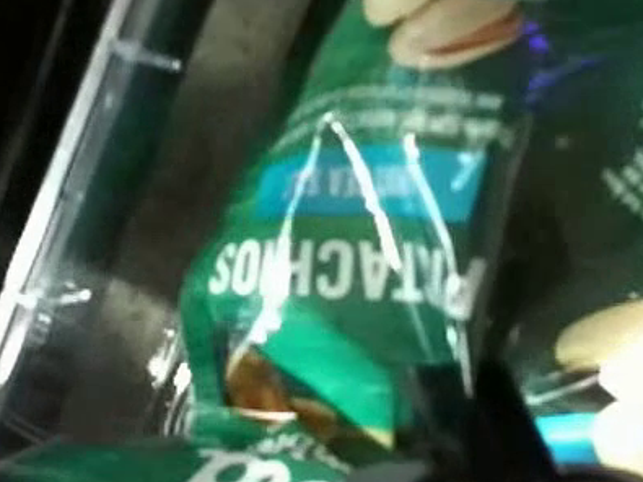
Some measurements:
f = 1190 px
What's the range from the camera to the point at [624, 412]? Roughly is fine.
Close to 17 cm.
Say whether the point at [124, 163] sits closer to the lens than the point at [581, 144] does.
no
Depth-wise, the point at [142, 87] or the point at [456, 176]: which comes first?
Going with the point at [456, 176].
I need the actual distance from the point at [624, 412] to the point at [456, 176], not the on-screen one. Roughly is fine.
Around 4 cm.
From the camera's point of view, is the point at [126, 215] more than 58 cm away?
no
